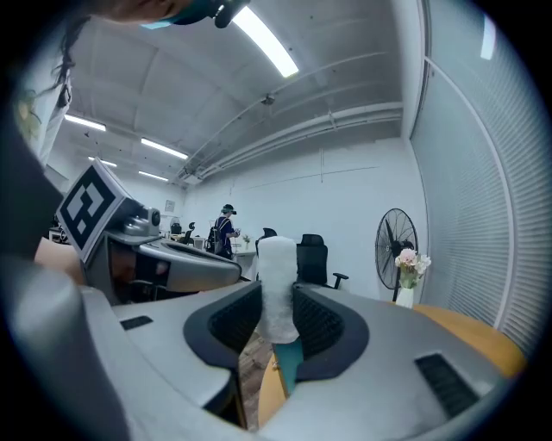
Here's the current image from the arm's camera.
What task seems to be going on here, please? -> A gripper seems to be holding or picking up a white object, though the purpose isn't clear.
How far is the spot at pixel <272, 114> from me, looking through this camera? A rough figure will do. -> 209 cm
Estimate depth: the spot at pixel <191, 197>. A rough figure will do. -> 555 cm
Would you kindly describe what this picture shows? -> This fisheye view shows a gripper with dark fingers around a white object in a room with office chairs, a large black fan, flowers in a white vase, and a person in the background.
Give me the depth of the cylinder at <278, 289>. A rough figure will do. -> 10 cm
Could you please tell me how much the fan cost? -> I'm sorry, but the fan's price can't be told from the photo.
